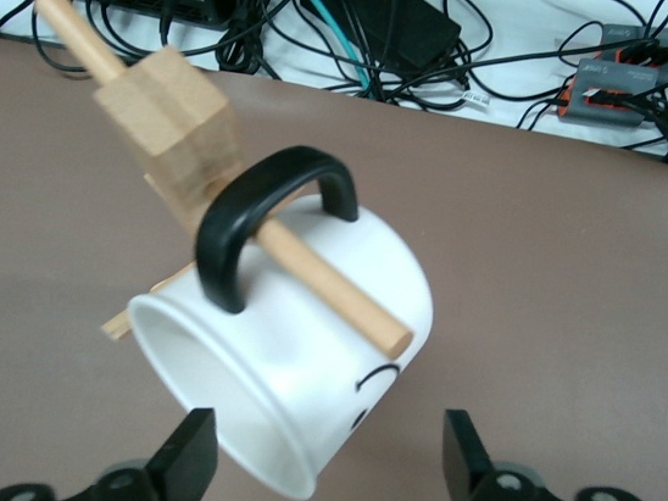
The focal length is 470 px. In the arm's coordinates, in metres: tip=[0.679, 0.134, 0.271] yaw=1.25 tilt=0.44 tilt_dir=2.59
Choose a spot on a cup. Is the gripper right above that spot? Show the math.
Cup: pixel (290, 379)
Going straight down, the gripper lands at: (328, 442)
Error right in the picture ≈ -0.013 m
Error up in the picture ≈ 0.019 m
Picture right, in the arm's axes = (cos(yaw), sin(yaw)) = (cos(1.25), sin(1.25)) = (0.315, 0.949)
Picture up, in the arm's axes = (-sin(yaw), cos(yaw)) = (-0.949, 0.315)
Move = error right × picture right + error up × picture up = -0.013 × (0.315, 0.949) + 0.019 × (-0.949, 0.315) = (-0.022, -0.006) m
Target = tip + move = (0.679, 0.134) + (-0.022, -0.006) = (0.657, 0.128) m
Length of the move = √((-0.022)² + (-0.006)²) = 0.023 m
Lined up (within 0.02 m)? 0.023 ≥ 0.02, so no
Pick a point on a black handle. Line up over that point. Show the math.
Black handle: pixel (245, 202)
Going straight down, the gripper lands at: (328, 442)
Error right in the picture ≈ -0.026 m
Error up in the picture ≈ 0.065 m
Picture right, in the arm's axes = (cos(yaw), sin(yaw)) = (cos(1.25), sin(1.25)) = (0.315, 0.949)
Picture up, in the arm's axes = (-sin(yaw), cos(yaw)) = (-0.949, 0.315)
Move = error right × picture right + error up × picture up = -0.026 × (0.315, 0.949) + 0.065 × (-0.949, 0.315) = (-0.070, -0.004) m
Target = tip + move = (0.679, 0.134) + (-0.070, -0.004) = (0.609, 0.130) m
Length of the move = √((-0.070)² + (-0.004)²) = 0.070 m
Lined up already (within 0.02 m)? 0.070 ≥ 0.02, so no
